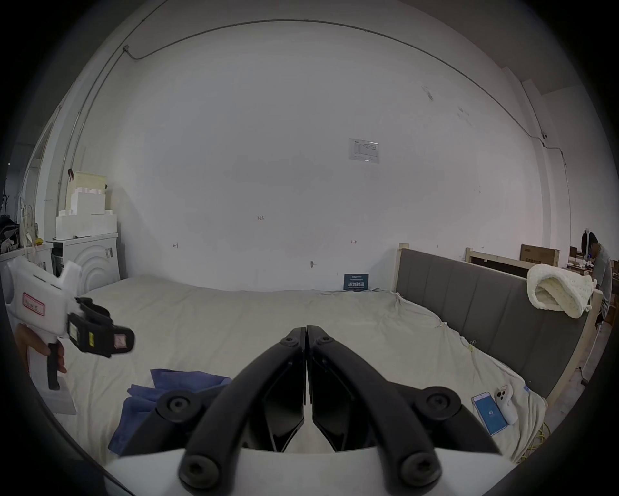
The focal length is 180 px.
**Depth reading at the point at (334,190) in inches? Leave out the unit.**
44.1

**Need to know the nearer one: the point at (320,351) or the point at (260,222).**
point at (320,351)

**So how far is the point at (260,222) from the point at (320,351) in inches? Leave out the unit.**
43.1

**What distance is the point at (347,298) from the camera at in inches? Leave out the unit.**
40.1

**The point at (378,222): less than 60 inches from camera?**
yes

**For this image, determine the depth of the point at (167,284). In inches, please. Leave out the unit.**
39.3

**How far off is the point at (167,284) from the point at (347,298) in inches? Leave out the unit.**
47.2

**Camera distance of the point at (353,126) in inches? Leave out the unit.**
42.2

